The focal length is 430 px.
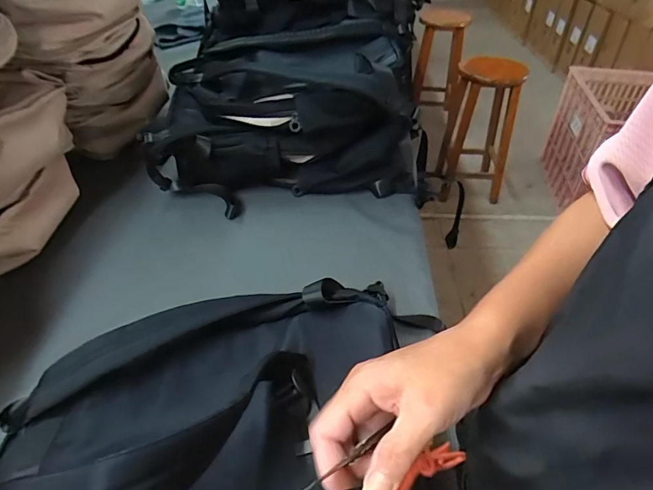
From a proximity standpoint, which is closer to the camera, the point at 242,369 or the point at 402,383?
the point at 402,383

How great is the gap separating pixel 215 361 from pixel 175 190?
1.318ft

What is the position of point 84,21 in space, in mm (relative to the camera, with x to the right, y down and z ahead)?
(-403, -372, 712)

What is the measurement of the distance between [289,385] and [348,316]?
8.9cm

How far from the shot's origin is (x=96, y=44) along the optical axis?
2.388 feet

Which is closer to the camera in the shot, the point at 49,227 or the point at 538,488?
the point at 538,488

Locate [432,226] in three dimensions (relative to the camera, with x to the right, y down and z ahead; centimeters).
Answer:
(47.8, -8.3, 192.7)

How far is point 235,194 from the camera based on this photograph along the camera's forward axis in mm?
754

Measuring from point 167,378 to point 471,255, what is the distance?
1.673m

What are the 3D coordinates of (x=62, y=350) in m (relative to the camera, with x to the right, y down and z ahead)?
(-0.327, 0.131, 0.530)

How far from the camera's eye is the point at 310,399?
1.230 feet

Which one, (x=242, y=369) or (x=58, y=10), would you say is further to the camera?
(x=58, y=10)

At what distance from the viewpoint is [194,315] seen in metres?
0.430

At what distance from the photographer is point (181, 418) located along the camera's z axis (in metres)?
0.383

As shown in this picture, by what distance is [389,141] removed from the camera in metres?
0.704

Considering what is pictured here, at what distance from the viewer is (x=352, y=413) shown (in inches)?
9.28

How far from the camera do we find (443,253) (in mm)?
1871

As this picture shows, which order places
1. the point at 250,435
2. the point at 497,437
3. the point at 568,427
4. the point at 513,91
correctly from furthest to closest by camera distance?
1. the point at 513,91
2. the point at 250,435
3. the point at 497,437
4. the point at 568,427

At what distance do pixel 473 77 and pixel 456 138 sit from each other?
0.310 meters

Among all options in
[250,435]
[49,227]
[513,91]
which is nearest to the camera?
[250,435]

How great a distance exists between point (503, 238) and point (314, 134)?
1525 millimetres

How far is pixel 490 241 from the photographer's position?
6.365 feet

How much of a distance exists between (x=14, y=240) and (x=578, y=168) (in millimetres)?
2142
